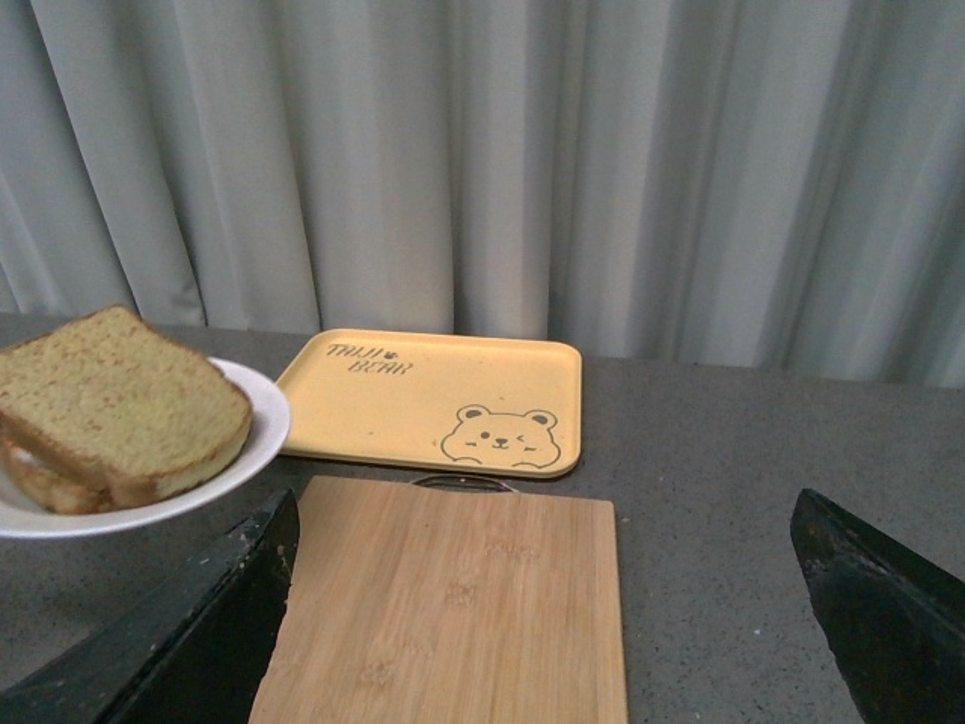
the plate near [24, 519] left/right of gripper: left
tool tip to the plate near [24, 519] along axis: 160 mm
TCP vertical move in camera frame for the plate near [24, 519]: down
